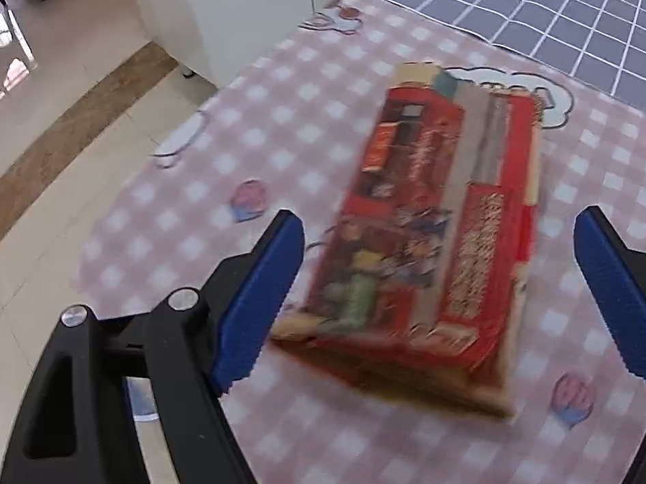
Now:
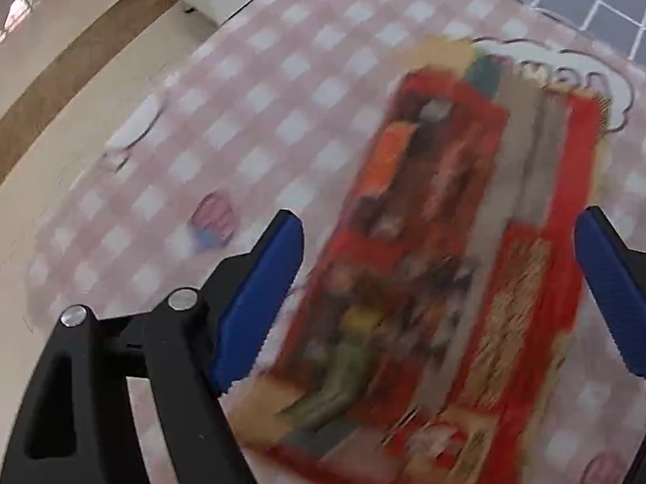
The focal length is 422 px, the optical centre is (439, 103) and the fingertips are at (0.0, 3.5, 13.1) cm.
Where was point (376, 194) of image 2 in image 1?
[374, 169]
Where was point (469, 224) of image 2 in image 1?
[442, 185]
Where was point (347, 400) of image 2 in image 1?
[359, 323]
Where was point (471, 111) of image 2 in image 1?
[437, 109]
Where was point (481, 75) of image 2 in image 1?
[443, 84]
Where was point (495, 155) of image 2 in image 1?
[457, 137]
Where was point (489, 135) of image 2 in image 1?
[452, 124]
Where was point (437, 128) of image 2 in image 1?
[414, 122]
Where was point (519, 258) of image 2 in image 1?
[480, 207]
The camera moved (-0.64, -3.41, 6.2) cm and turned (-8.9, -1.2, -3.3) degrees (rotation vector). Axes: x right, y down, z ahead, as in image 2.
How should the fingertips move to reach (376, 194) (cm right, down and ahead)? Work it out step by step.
Same point in image 1: (374, 169)
Lens distortion: small
Corrected for the turn = (374, 169) rotated by (8.9, 1.2, 3.3) degrees = (382, 99)
Parallax in y = 99 - 194 = -95 px
Pixels from centre = 99 - 103 = -4 px
Depth = (focal length · move down - pixels from centre · move ahead) / parallax = (422 · (-3.41) - (-4) · 6.2) / (-95) = (-1439.02 - (-24.8)) / (-95) = -1414.22 / (-95) = 14.9 cm
Right of the camera = (x - centre x) · depth / focal length = (376 - 439) · 14.9 / 422 = -2.2 cm
Down from the camera = (y - centre y) · depth / focal length = (194 - 103) · 14.9 / 422 = 3.2 cm
From the fingertips = (right, down, depth) - fingertips = (-2.2, 3.2, 14.9) - (0.0, 3.5, 13.1) = (-2.2, -0.3, 1.8) cm
If I closed now, would that point be between the fingertips? no
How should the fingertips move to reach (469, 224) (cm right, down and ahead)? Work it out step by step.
Same point in image 1: (442, 185)
Lens distortion: small
Corrected for the turn = (442, 185) rotated by (8.9, 1.2, 3.3) degrees = (448, 119)
Parallax in y = 119 - 224 = -105 px
Pixels from centre = 119 - 103 = 16 px
Depth = (focal length · move down - pixels from centre · move ahead) / parallax = (422 · (-3.41) - 16 · 6.2) / (-105) = (-1439.02 - 99.2) / (-105) = -1538.22 / (-105) = 14.6 cm
Right of the camera ≈ 1.1 cm
Down from the camera ≈ 4.4 cm
From the fingertips = (right, down, depth) - fingertips = (1.1, 4.4, 14.6) - (0.0, 3.5, 13.1) = (1.1, 0.9, 1.5) cm
If I closed now, would that point be between the fingertips? maybe
